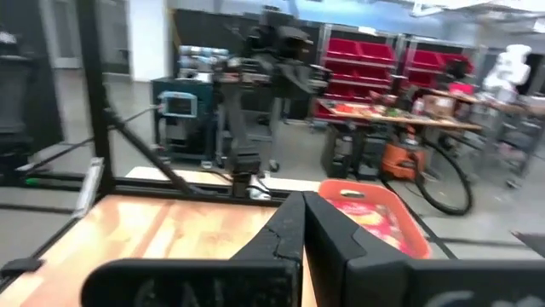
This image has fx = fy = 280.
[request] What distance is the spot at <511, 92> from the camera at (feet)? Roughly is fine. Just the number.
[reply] 9
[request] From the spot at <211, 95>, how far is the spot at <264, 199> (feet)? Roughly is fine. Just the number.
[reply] 7
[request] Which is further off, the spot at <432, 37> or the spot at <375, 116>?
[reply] spot at <432, 37>
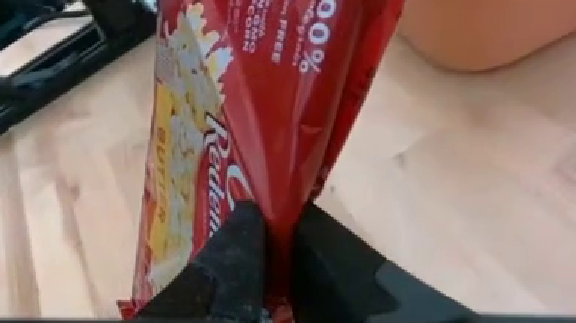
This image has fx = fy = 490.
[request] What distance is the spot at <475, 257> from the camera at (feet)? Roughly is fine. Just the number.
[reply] 1
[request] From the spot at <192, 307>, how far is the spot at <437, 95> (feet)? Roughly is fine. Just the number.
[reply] 1
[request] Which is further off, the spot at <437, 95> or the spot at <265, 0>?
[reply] spot at <437, 95>
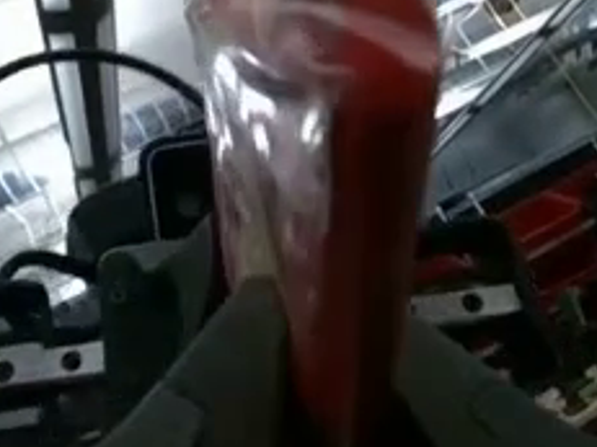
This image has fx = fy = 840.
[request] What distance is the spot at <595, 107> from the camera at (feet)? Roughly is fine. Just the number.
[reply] 16
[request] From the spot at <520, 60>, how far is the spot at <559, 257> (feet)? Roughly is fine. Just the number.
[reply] 4
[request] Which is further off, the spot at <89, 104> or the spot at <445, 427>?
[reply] spot at <89, 104>
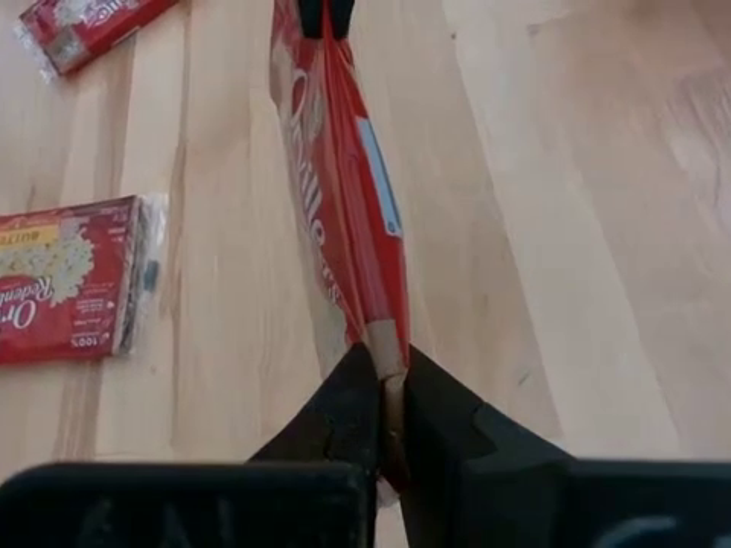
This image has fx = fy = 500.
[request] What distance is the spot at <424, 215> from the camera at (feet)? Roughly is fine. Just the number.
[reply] 1
